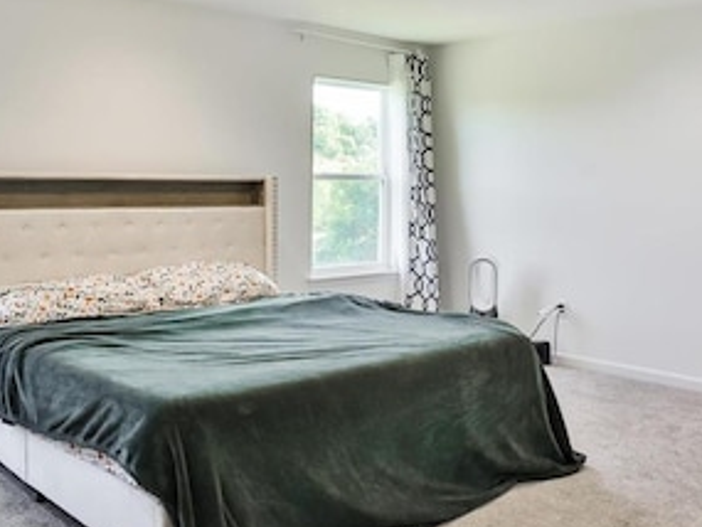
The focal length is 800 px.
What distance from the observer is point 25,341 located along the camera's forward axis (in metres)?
3.21

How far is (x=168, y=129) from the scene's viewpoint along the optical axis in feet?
16.3

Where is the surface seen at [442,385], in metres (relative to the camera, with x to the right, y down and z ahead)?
(0.36, 0.48, 3.29)

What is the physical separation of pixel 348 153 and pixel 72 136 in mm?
2315

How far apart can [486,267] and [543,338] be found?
693 mm

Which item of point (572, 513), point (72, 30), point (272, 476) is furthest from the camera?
point (72, 30)

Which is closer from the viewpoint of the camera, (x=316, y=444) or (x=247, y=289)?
(x=316, y=444)

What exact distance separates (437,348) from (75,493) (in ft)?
4.85

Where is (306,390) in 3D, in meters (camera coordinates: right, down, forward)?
(-0.16, 0.43, 2.79)

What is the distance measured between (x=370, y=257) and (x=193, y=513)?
417 cm

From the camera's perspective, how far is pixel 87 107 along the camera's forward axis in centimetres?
458

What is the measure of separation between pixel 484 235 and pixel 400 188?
76 cm

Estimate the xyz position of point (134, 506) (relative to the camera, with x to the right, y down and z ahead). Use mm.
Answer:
(-668, 734, 2510)

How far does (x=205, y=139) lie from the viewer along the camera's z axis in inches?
203

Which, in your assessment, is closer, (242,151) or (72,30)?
(72,30)

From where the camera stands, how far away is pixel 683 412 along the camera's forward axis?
4.67 metres

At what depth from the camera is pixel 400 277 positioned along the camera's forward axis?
21.5 ft

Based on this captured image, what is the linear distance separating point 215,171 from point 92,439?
2837 millimetres

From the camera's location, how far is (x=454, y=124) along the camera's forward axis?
6.36 m

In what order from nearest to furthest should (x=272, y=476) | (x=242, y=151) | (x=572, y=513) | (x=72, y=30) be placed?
1. (x=272, y=476)
2. (x=572, y=513)
3. (x=72, y=30)
4. (x=242, y=151)

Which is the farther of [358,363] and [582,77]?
[582,77]

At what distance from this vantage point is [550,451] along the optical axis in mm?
3688

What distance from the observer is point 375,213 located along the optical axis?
21.1 feet
